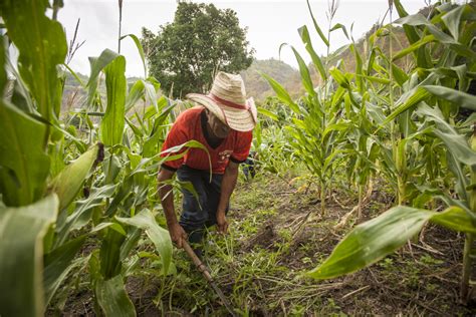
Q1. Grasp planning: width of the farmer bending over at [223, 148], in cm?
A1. 43.9 centimetres

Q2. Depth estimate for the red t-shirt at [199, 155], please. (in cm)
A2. 186.6 centimetres

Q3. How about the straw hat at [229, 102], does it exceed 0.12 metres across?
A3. Yep

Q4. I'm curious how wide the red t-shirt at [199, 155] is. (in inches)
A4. 19.7 inches

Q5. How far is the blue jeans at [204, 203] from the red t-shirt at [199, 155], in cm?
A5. 30.2 centimetres

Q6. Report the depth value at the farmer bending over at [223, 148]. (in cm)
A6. 187.3 centimetres

